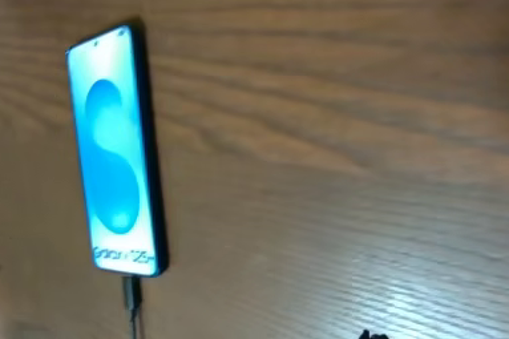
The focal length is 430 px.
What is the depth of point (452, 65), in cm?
16.7
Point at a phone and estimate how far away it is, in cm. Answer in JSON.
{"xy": [105, 59], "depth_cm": 27.0}
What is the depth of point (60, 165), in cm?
33.7
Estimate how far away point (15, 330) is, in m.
0.435
